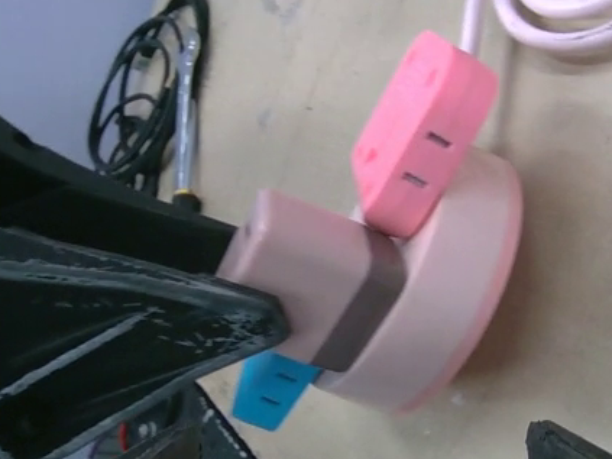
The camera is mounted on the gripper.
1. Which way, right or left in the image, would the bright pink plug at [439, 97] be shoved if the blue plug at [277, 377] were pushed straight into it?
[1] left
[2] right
2
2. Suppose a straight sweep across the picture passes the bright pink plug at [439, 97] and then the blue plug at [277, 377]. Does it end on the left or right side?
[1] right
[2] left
2
